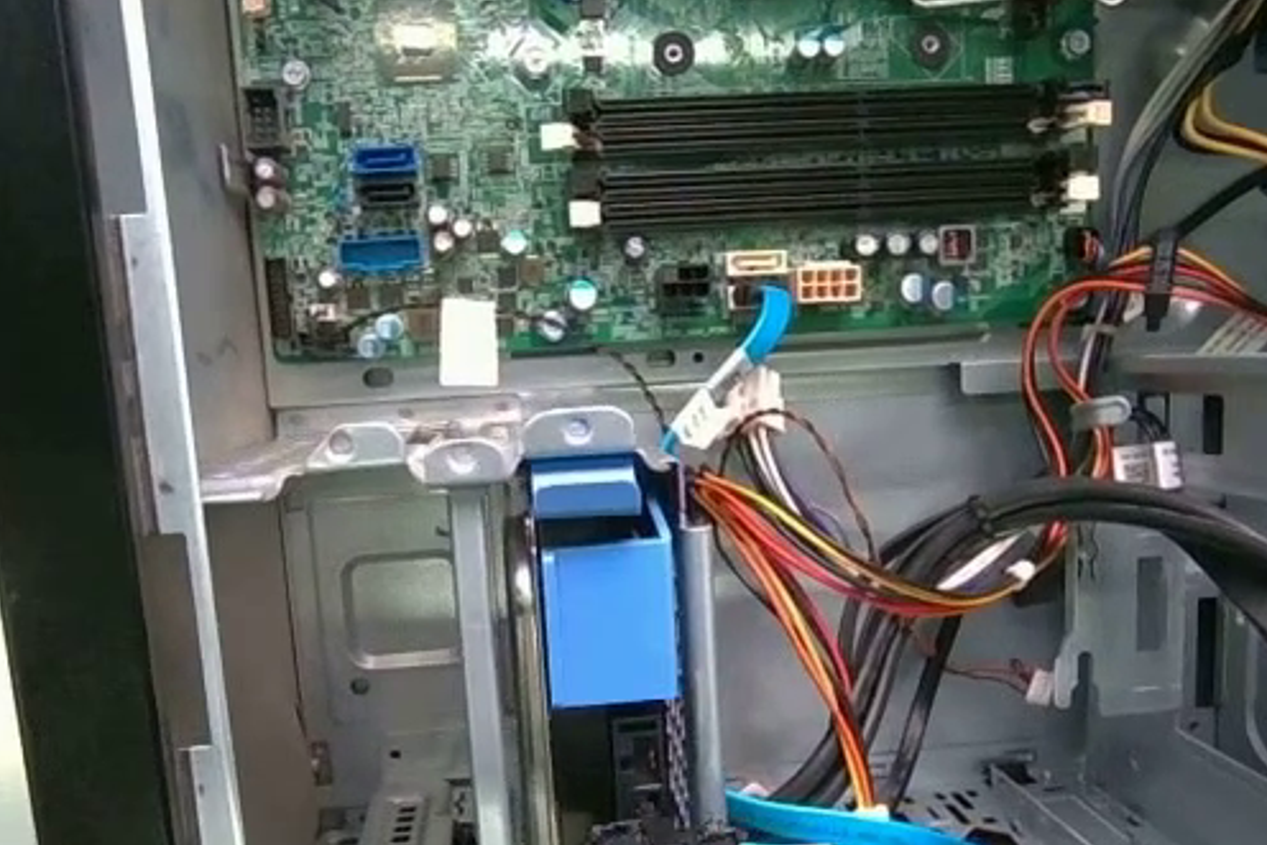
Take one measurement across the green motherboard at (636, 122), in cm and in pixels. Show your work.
True span ≈ 23.4 cm
Opposite edges: (246, 122), (1069, 122)
Span in pixels = 1069 − 246 = 823 px
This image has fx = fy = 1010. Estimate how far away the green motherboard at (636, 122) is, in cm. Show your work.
Distance = focal length × true span ÷ span in pixels = 1010 × 23.4 ÷ 823 = 28.7 cm
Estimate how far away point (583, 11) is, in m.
0.285
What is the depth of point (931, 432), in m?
0.324
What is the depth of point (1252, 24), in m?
0.286
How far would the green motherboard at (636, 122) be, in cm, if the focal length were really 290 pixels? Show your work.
Distance = focal length × true span ÷ span in pixels = 290 × 23.4 ÷ 823 = 8.2 cm
